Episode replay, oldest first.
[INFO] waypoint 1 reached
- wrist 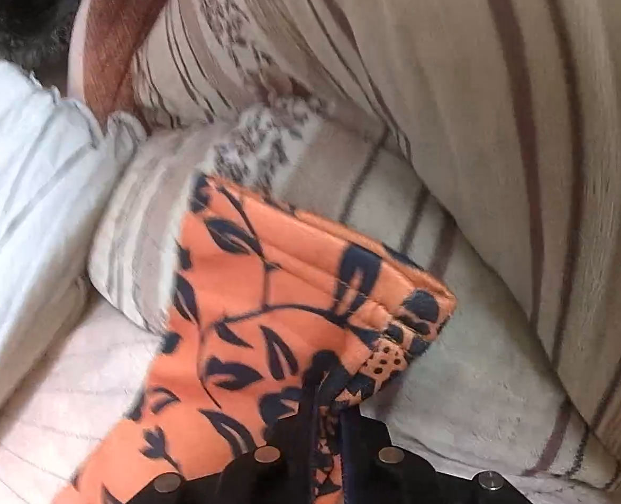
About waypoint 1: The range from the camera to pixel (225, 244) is 12 centimetres.
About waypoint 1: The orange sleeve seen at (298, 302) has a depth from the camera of 11 centimetres.
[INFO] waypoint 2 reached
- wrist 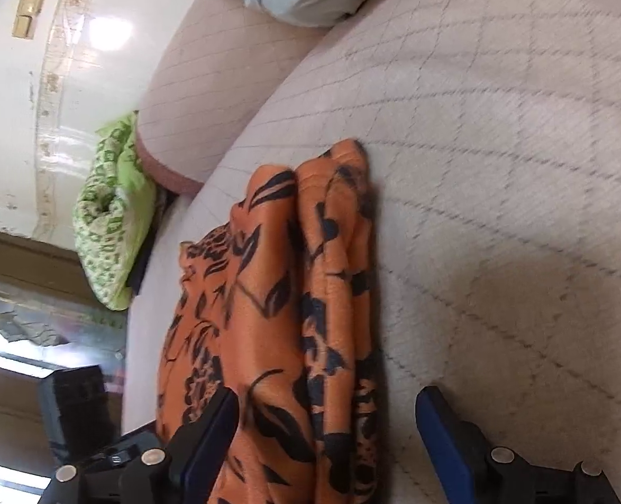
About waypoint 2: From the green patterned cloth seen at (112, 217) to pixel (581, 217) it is 69 centimetres.
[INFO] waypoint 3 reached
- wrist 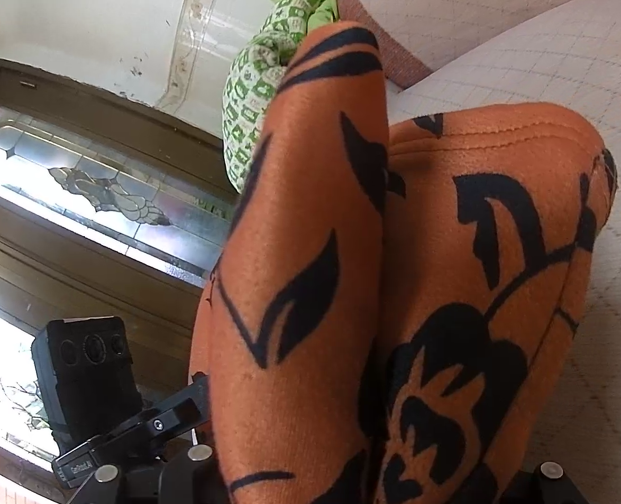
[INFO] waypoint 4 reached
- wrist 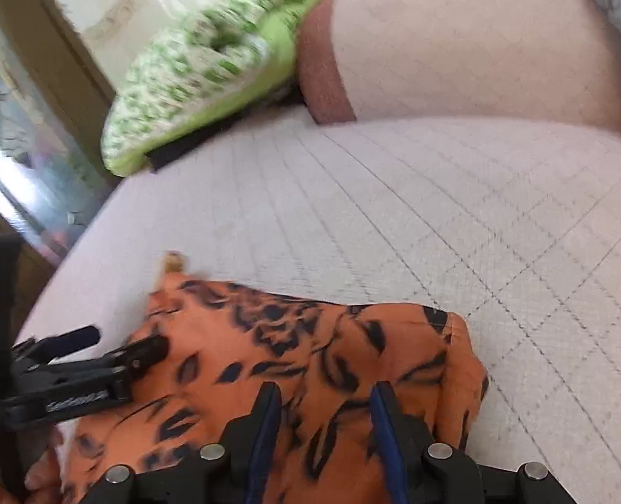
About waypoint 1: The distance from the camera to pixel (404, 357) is 9 centimetres.
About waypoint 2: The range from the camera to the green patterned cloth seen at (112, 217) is 58 centimetres.
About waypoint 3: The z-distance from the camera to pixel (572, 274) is 5 centimetres.
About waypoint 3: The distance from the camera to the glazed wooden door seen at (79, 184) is 100 centimetres.
